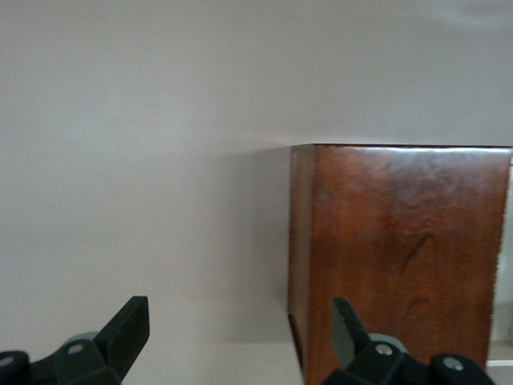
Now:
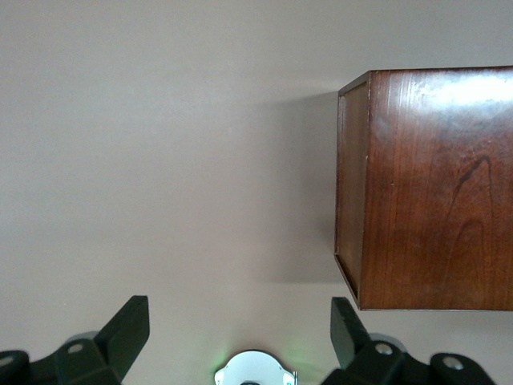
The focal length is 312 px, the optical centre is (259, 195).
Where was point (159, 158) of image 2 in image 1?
[97, 210]
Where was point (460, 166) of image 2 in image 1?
[406, 243]
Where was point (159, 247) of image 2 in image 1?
[95, 306]
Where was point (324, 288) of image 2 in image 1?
[274, 349]
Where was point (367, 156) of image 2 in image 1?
[311, 232]
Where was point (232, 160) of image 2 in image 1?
[178, 213]
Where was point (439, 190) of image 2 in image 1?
[385, 267]
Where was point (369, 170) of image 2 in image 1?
[313, 246]
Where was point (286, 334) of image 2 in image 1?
out of view
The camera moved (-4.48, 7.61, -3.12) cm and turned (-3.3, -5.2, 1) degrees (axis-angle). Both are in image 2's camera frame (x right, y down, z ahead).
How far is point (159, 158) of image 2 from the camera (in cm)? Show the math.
Same point in image 1: (97, 210)
Lens distortion: small
With the camera's turn undone = (97, 210) rotated by (3.3, 5.2, -1) degrees = (132, 194)
Disparity in y = 194 - 158 = 36 px
Pixels from centre = 194 - 195 = -1 px
Depth = (focal length · move down - pixels from centre · move ahead) / disparity = (312 · 7.61 - (-1) · (-3.12)) / 36 = (2374.32 - 3.12) / 36 = 2371.2 / 36 = 65.9 cm
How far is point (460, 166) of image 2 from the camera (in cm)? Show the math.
Same point in image 1: (406, 243)
Lens distortion: small
With the camera's turn undone = (406, 243) rotated by (3.3, 5.2, -1) degrees = (442, 224)
Disparity in y = 224 - 166 = 58 px
Pixels from centre = 224 - 195 = 29 px
Depth = (focal length · move down - pixels from centre · move ahead) / disparity = (312 · 7.61 - 29 · (-3.12)) / 58 = (2374.32 - (-90.48)) / 58 = 2464.8 / 58 = 42.5 cm
